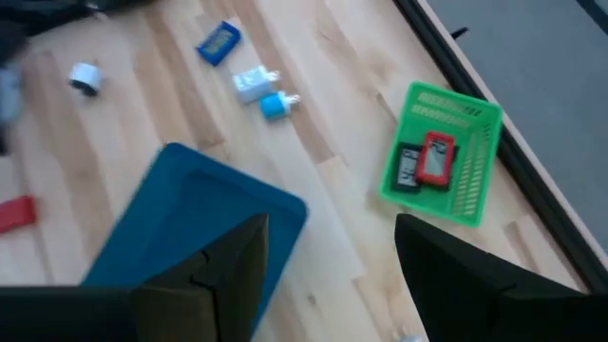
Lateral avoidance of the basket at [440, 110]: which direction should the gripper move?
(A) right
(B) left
(B)

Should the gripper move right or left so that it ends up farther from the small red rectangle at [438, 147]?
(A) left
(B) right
(A)

